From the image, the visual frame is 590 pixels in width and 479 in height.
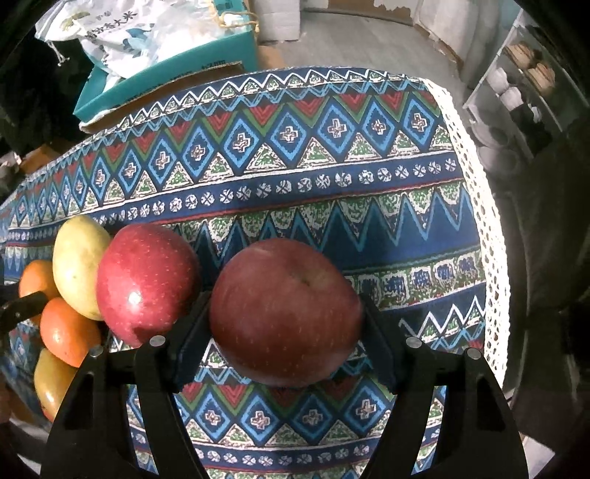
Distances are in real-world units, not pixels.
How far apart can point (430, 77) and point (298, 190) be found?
1049 millimetres

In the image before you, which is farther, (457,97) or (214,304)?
(457,97)

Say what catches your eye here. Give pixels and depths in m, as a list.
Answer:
- red apple (285,311): 0.075 m

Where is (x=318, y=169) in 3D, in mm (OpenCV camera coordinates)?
(23, -49, 155)

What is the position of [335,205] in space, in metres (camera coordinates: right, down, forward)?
(0.034, -0.022, 0.150)

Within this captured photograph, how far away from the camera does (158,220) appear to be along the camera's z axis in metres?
0.160

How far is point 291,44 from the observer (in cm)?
71.0

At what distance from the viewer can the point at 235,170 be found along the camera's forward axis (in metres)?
0.161

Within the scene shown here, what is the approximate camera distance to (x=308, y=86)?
155 mm

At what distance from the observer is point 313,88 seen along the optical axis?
0.505 ft

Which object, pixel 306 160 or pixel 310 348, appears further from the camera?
pixel 306 160

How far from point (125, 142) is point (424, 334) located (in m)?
0.284

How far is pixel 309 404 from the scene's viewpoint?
0.123 metres

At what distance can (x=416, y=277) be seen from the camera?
128mm

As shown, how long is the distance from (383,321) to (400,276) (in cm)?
5.8

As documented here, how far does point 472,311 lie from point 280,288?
135 millimetres

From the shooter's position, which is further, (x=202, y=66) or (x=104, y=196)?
(x=202, y=66)

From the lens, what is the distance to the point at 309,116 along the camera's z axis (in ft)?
0.512
